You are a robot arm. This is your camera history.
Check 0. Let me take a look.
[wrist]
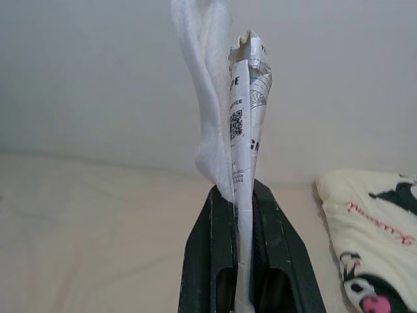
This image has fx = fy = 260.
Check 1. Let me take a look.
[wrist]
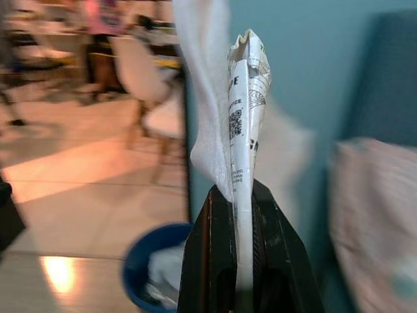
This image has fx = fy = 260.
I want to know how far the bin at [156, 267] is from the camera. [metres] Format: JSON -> {"answer_m": 0.870}
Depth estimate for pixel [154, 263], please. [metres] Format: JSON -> {"answer_m": 0.875}
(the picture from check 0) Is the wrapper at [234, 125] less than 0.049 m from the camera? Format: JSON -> {"answer": false}
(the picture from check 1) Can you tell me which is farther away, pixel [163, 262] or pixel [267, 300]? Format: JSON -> {"answer": "pixel [163, 262]"}
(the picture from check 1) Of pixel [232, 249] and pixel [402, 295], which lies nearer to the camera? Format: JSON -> {"answer": "pixel [232, 249]"}
